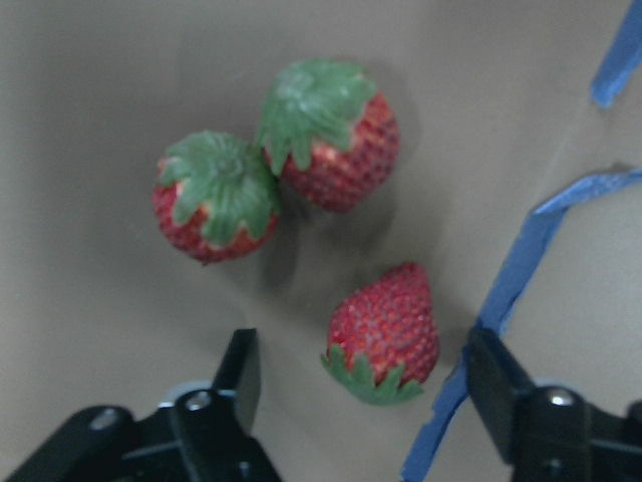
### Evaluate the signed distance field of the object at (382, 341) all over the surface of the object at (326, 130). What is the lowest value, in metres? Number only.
0.026

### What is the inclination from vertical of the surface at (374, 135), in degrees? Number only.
49

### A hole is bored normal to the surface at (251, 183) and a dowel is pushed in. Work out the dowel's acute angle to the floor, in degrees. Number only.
48

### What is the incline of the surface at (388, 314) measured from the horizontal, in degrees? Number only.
50

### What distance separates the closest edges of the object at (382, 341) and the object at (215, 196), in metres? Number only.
0.029

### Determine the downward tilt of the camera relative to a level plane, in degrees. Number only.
66

